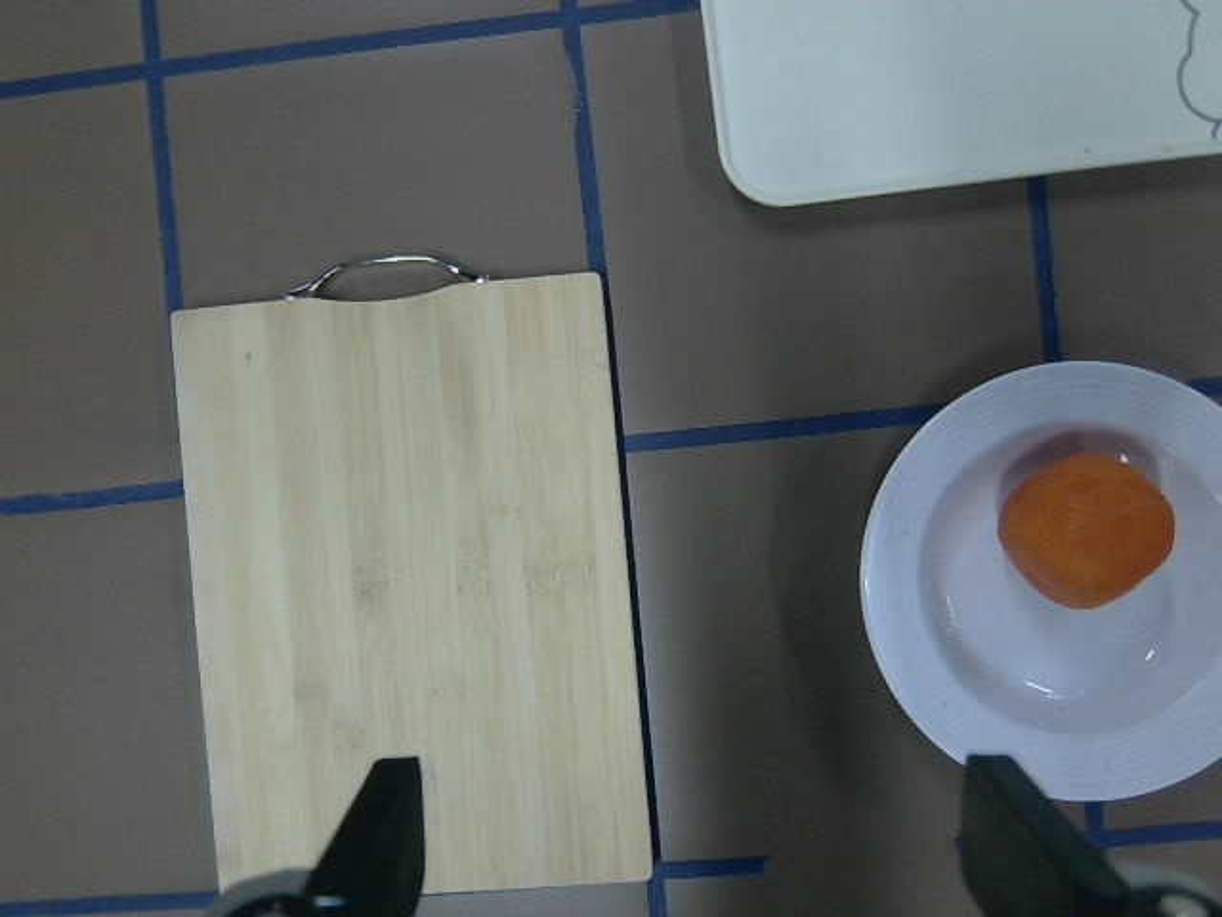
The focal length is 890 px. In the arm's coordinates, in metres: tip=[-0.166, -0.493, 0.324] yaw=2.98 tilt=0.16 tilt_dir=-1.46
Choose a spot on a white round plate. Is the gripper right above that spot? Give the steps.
White round plate: at (1100, 698)
Where the gripper would land: (670, 589)
Gap right in the picture ≈ 0.224 m
Gap up in the picture ≈ -0.059 m
Picture right, in the arm's axes = (cos(yaw), sin(yaw)) = (cos(2.98), sin(2.98)) = (-0.987, 0.161)
Picture up, in the arm's axes = (-sin(yaw), cos(yaw)) = (-0.161, -0.987)
Move = gap right · picture right + gap up · picture up = 0.224 · (-0.987, 0.161) + (-0.059) · (-0.161, -0.987) = (-0.212, 0.094) m
Goal = tip + move = (-0.166, -0.493) + (-0.212, 0.094) = (-0.378, -0.399) m
Distance to move = √((-0.212)² + 0.094²) = 0.232 m
Lined up (within 0.02 m)? 0.232 ≥ 0.02, so no
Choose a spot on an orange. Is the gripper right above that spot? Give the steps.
Orange: at (1083, 526)
Where the gripper would land: (670, 589)
Gap right in the picture ≈ 0.191 m
Gap up in the picture ≈ 0.034 m
Picture right, in the arm's axes = (cos(yaw), sin(yaw)) = (cos(2.98), sin(2.98)) = (-0.987, 0.161)
Picture up, in the arm's axes = (-sin(yaw), cos(yaw)) = (-0.161, -0.987)
Move = gap right · picture right + gap up · picture up = 0.191 · (-0.987, 0.161) + 0.034 · (-0.161, -0.987) = (-0.194, -0.003) m
Goal = tip + move = (-0.166, -0.493) + (-0.194, -0.003) = (-0.360, -0.496) m
Distance to move = √((-0.194)² + (-0.003)²) = 0.194 m
Lined up (within 0.02 m)? 0.194 ≥ 0.02, so no
